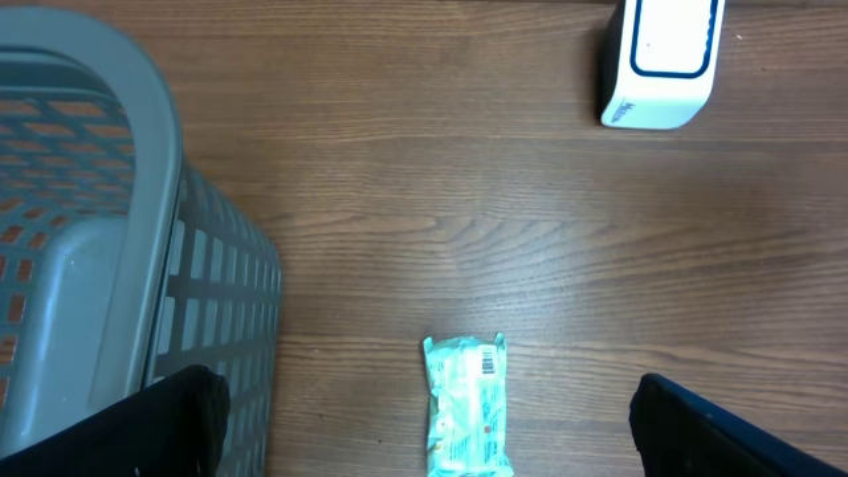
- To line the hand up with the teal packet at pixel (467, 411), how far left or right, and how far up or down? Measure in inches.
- The end effector points straight at the teal packet at pixel (467, 411) after shifting 1.4 inches to the right and 9.2 inches down.
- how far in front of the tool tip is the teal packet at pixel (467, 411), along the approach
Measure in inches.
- The remaining forward travel before the fingers are even with the teal packet at pixel (467, 411) is 8.1 inches.
